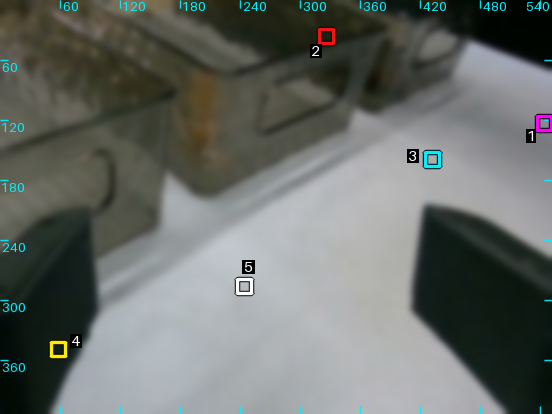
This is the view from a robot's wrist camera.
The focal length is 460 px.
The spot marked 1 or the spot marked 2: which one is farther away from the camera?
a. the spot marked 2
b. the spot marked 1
b
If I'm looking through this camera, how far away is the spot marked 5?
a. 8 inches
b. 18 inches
a
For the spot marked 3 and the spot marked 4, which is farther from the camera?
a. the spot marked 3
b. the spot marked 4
a
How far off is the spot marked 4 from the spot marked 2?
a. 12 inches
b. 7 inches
a
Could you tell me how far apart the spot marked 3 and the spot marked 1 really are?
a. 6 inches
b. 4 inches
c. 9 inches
a
